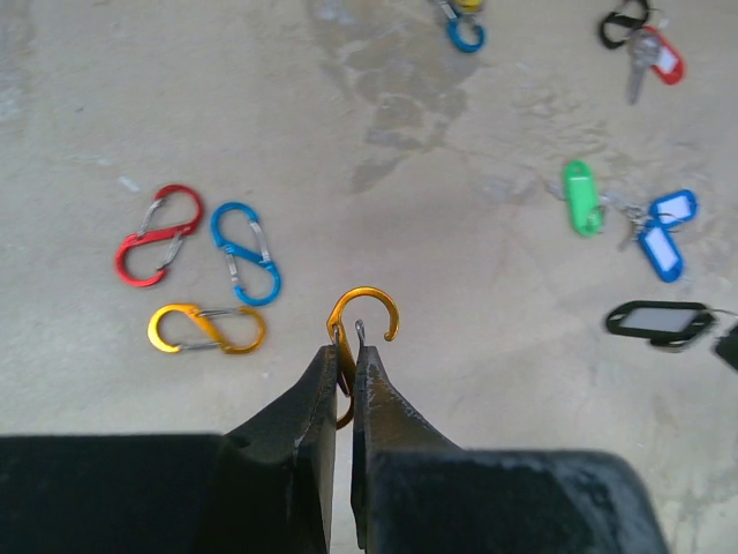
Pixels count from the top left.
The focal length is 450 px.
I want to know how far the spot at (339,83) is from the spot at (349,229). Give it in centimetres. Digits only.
7.8
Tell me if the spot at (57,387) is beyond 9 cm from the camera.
Yes.
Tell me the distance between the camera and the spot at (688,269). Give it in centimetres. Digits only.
31.7
